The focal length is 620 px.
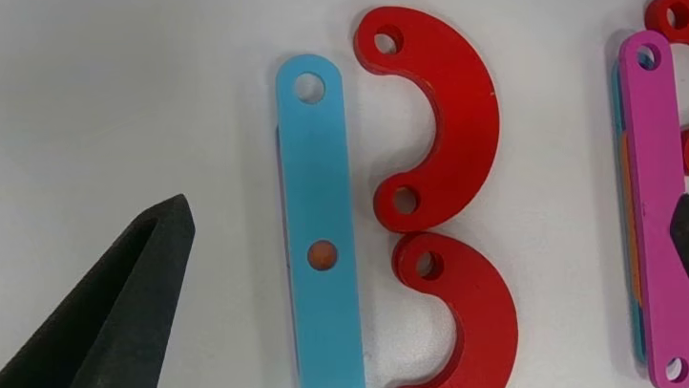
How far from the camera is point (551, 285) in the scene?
215mm

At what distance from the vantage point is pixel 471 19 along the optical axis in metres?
0.212

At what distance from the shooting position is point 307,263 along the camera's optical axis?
0.188 m

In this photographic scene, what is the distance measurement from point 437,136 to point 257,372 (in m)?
0.096

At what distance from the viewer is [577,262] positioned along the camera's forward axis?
217 mm

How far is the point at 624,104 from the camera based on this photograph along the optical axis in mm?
214

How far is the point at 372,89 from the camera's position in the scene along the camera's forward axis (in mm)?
205

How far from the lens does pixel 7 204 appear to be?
0.183 metres

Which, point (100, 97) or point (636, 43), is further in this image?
point (636, 43)

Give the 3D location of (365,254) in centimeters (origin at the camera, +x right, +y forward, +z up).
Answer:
(0.7, 20.2, -2.0)

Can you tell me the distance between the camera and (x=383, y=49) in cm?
20.4

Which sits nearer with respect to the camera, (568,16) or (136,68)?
(136,68)

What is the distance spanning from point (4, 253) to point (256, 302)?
0.073m

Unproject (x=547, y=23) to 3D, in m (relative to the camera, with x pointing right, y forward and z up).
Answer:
(0.072, 0.217, 0.060)

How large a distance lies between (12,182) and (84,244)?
2.6cm

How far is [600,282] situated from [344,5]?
133mm

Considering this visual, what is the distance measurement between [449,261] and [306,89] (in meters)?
0.071

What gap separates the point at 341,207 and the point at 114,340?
4.37 inches

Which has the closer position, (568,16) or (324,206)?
(324,206)

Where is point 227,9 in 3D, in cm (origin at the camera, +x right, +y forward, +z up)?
(-3.5, 19.7, 5.6)

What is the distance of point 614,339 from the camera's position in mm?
219
